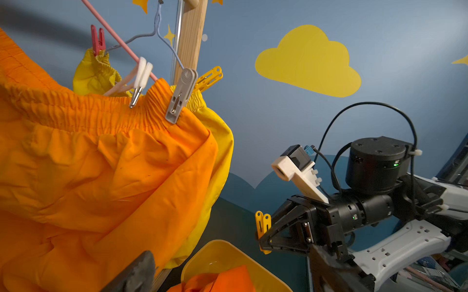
Prompt: Which way should the red clothespin at 98,43 slide to get farther from the centre of the photo, right or left?
(a) left (b) right
Response: a

Prompt: If the image were rotated 180 degrees, which side would the red clothespin at 98,43 be on, right or left?
(a) right (b) left
Response: a

